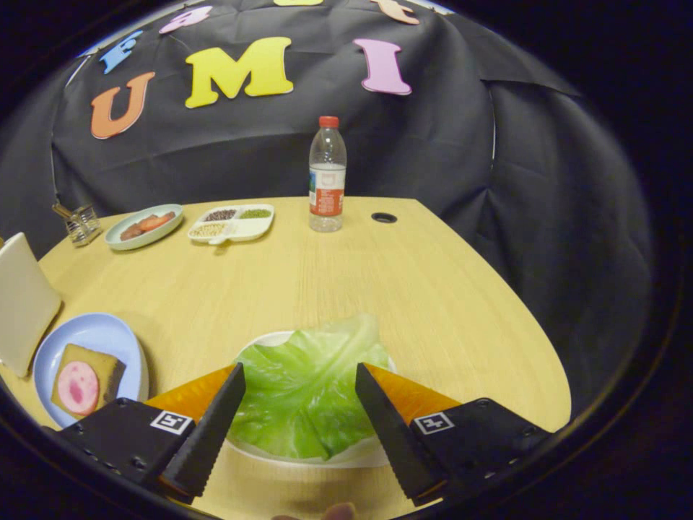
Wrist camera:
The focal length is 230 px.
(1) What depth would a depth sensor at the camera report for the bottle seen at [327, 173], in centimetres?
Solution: Roughly 36.3 centimeters.
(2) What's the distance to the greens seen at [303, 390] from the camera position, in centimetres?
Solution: Looks like 15.2 centimeters.
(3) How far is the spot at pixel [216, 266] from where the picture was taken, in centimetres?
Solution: It's roughly 31.7 centimeters from the lens.
